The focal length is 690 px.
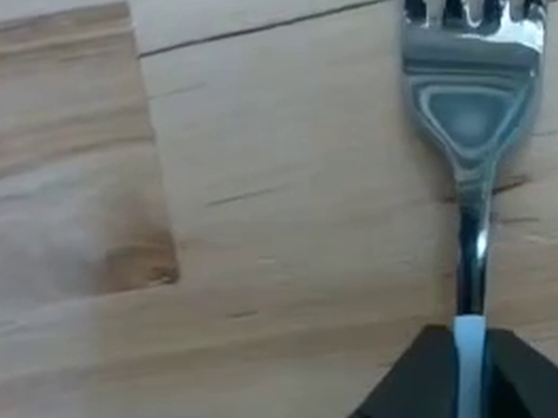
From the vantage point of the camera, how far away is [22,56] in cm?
11.1

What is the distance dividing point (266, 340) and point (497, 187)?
0.140 ft

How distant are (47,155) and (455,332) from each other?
66mm

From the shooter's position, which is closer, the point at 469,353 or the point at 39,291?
the point at 469,353

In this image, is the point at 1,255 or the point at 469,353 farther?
the point at 1,255

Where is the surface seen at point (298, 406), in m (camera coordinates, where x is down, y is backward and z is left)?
(0.031, -0.108, -0.003)

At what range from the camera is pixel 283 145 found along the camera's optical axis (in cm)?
10.5

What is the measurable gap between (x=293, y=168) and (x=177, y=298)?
27 mm

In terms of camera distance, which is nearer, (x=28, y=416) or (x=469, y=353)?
(x=469, y=353)

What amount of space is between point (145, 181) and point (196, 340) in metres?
0.025

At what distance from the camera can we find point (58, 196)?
0.367 ft

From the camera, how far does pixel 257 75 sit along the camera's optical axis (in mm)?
105

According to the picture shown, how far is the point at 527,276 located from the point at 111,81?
69mm

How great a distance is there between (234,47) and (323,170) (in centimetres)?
2.2

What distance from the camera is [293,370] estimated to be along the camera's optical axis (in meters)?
0.108

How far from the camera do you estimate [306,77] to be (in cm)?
10.4

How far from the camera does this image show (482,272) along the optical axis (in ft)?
0.325

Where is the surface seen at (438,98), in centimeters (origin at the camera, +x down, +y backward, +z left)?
(-1.6, -9.7, -2.3)

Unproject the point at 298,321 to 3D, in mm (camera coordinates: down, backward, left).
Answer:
(17, -107, -3)

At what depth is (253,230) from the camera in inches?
4.22

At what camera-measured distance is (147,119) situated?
4.28 inches
